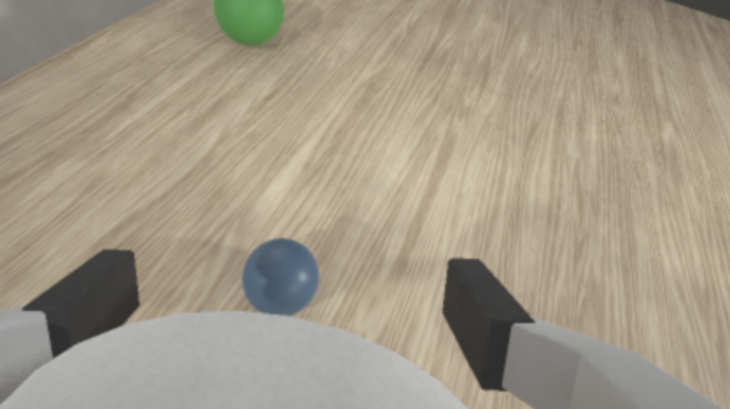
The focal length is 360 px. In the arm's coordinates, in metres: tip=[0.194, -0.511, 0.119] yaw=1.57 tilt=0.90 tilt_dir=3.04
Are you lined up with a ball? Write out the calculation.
Ball: pixel (280, 277)
Where the gripper would land if it went straight down: (280, 348)
Offset right in the picture ≈ -0.003 m
Offset up in the picture ≈ 0.025 m
Picture right, in the arm's axes = (cos(yaw), sin(yaw)) = (cos(1.57), sin(1.57)) = (0.001, 1.000)
Picture up, in the arm's axes = (-sin(yaw), cos(yaw)) = (-1.000, 0.001)
Move = offset right × picture right + offset up × picture up = -0.003 × (0.001, 1.000) + 0.025 × (-1.000, 0.001) = (-0.025, -0.003) m
New position = tip + move = (0.194, -0.511) + (-0.025, -0.003) = (0.169, -0.514) m
Distance to move = √((-0.025)² + (-0.003)²) = 0.025 m
Lined up (within 0.02 m)? 0.025 ≥ 0.02, so no
